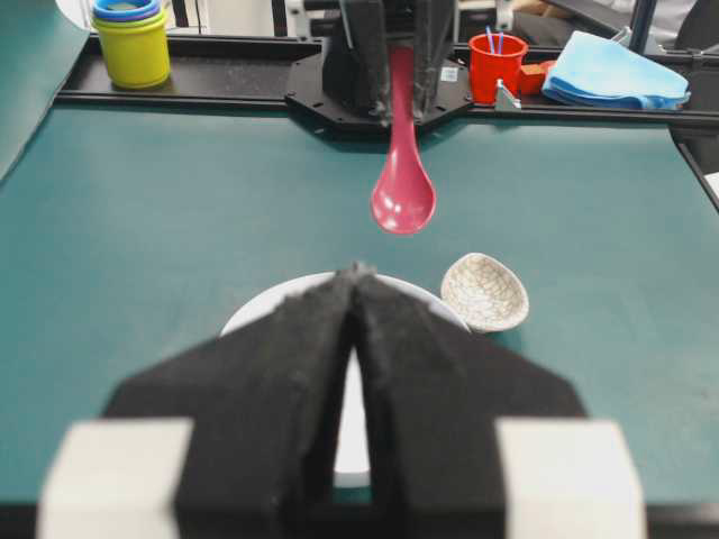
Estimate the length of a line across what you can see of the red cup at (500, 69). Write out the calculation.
True size: about 5.7 cm
Endpoints: (469, 69), (519, 69)
Size in pixels = 519 - 469 = 50 px
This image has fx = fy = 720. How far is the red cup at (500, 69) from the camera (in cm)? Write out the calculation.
Depth = focal length * true size / size in pixels = 720 * 5.7 / 50 = 82.1 cm
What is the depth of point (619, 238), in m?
0.61
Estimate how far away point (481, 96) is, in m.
0.82
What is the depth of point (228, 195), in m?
0.65
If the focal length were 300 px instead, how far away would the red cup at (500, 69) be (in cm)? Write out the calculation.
Depth = focal length * true size / size in pixels = 300 * 5.7 / 50 = 34.2 cm
